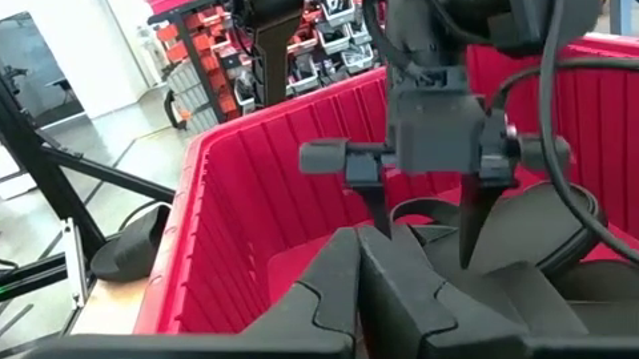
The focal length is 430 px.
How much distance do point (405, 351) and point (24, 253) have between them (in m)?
3.648

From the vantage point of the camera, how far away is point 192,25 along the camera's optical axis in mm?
2415

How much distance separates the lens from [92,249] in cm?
74.8

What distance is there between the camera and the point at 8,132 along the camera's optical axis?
640 millimetres

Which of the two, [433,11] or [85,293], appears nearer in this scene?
[433,11]

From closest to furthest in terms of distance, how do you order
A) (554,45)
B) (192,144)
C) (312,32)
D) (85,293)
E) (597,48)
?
(554,45)
(597,48)
(192,144)
(85,293)
(312,32)

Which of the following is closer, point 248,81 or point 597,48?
point 597,48

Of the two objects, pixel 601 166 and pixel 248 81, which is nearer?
pixel 601 166

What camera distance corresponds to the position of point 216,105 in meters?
2.552

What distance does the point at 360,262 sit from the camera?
0.085m

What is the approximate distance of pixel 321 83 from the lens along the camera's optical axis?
241.4 cm

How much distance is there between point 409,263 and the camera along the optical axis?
0.082 meters

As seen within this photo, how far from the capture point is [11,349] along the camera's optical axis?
7.013 ft

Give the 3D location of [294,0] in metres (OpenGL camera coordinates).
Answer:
(-0.029, 0.206, -0.490)

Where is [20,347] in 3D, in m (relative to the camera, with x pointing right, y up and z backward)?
(-1.491, -0.839, -2.121)

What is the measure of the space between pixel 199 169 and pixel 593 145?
0.415 metres

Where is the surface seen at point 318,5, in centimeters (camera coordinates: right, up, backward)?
(-0.4, 87.7, -215.8)

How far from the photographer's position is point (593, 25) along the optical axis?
247mm

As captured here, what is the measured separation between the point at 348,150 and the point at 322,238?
313mm

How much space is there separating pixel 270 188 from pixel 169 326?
33.2 centimetres

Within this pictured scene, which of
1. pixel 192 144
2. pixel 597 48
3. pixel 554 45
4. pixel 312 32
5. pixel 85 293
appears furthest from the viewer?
pixel 312 32

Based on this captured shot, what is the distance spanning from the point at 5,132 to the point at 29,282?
303 millimetres

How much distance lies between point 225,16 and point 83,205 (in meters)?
1.824
